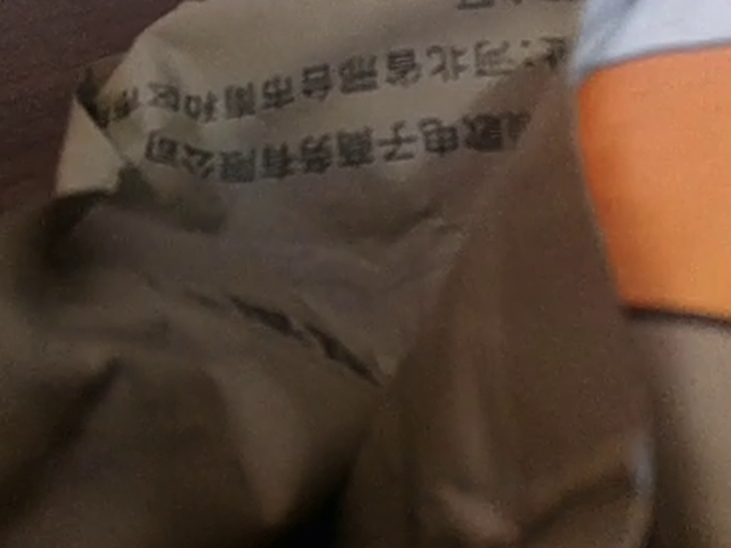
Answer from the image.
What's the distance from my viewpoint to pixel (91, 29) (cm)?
The depth is 17.5 centimetres.

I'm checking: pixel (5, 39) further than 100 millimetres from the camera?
yes

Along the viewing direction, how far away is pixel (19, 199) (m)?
I'd say 0.156 metres.

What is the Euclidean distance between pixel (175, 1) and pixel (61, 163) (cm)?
They're about 6.7 centimetres apart.

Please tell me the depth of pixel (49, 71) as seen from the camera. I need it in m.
Its depth is about 0.166 metres.

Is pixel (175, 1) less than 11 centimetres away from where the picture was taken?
no

